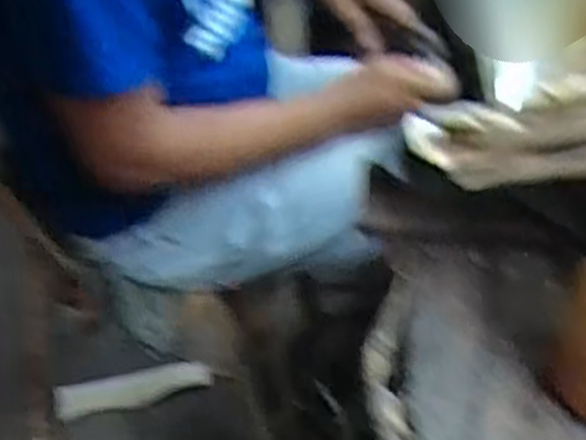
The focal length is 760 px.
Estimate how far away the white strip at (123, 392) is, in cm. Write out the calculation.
Opposite edges: (55, 407), (212, 373)
Actual size ≈ 29.3 cm
Apparent size = sqrt((212 - 55)^2 + (407 - 373)^2) = 161 px
Distance = focal length * actual size / apparent size = 760 * 29.3 / 161 = 138.3 cm
